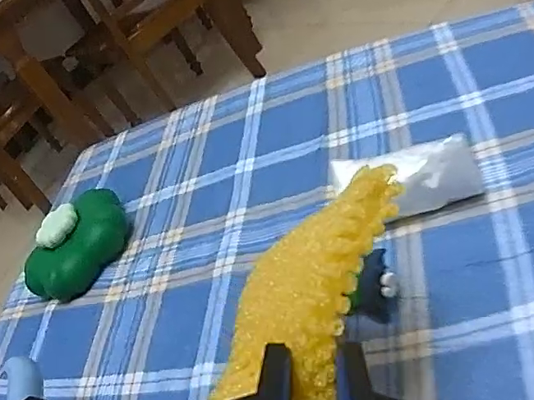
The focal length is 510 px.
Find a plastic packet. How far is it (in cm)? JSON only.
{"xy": [437, 173], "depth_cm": 22.3}
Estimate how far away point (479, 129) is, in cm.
26.3
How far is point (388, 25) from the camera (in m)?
1.557
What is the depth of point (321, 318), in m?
0.114
